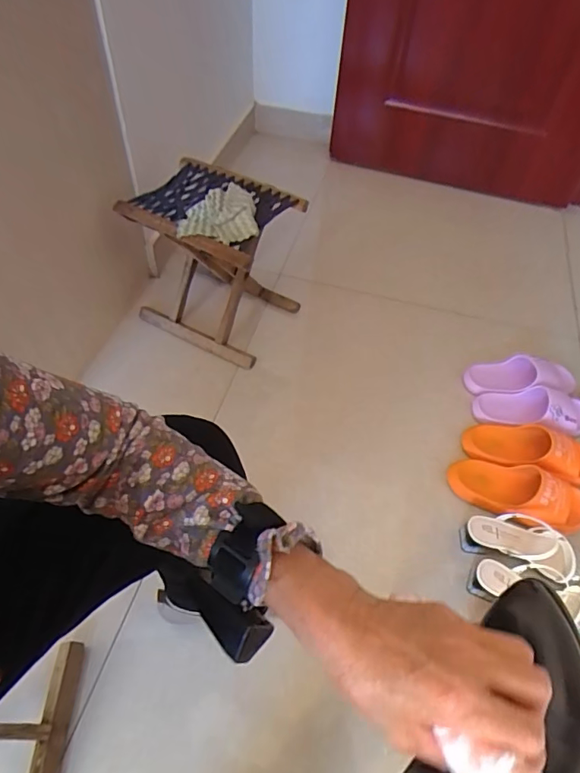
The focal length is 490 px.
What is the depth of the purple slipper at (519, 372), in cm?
112.1
